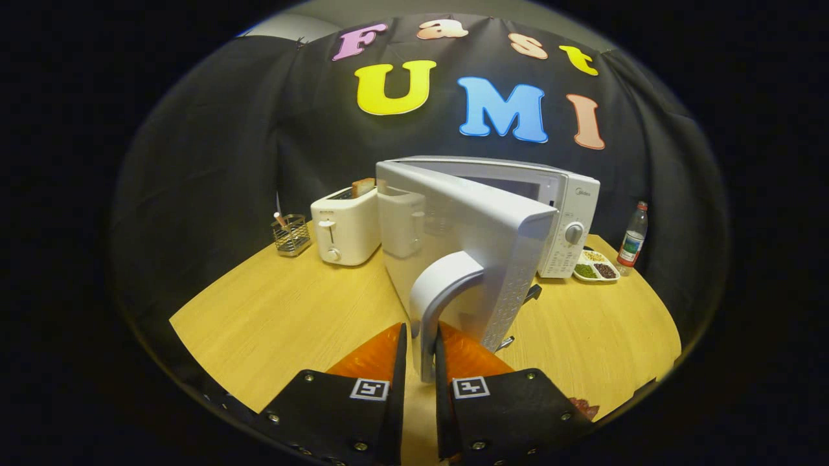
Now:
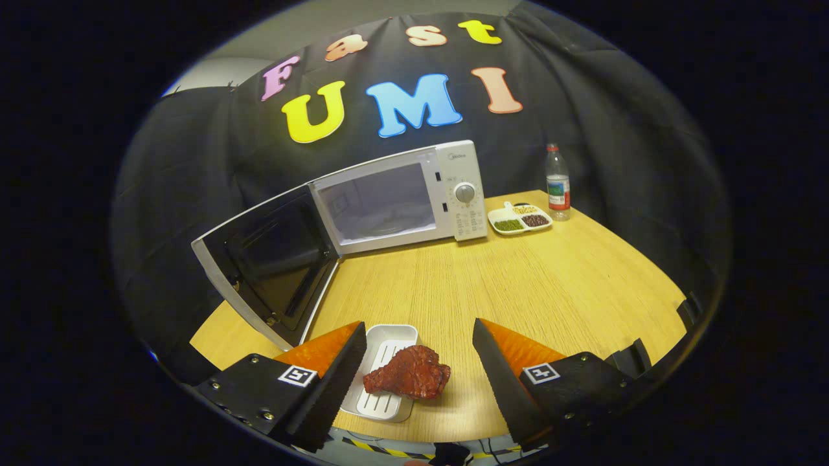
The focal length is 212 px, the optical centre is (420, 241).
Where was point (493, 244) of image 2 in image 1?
[570, 288]
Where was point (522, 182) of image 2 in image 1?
hidden
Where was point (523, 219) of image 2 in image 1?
[595, 266]
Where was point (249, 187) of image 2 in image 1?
[288, 145]
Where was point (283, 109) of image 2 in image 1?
[358, 72]
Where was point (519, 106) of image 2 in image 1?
[602, 145]
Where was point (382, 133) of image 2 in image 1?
[463, 129]
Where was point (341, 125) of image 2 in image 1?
[421, 107]
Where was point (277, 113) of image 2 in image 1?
[348, 75]
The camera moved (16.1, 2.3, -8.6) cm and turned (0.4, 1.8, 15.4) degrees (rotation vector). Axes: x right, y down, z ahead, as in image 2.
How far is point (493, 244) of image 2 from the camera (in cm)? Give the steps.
Same point in image 1: (570, 288)
Lens distortion: too large to triangulate
Depth ≈ 43.4 cm
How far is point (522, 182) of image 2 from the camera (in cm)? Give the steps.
Same point in image 1: hidden, so can't triangulate
Depth ≈ 77.2 cm
